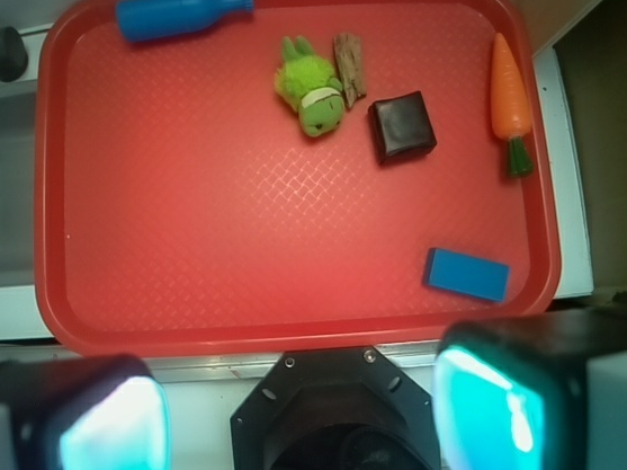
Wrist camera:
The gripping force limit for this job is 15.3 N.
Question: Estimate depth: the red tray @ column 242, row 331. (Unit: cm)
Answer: Approx. 28.6 cm

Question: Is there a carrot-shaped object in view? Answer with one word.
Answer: Yes

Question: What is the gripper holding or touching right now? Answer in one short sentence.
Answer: The gripper isn't holding or touching anything.

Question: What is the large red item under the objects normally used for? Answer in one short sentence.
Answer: It is a tray, normally used for carrying or holding things such as food.

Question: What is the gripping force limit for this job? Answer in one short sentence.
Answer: The gripping force limit is 15.3 N.

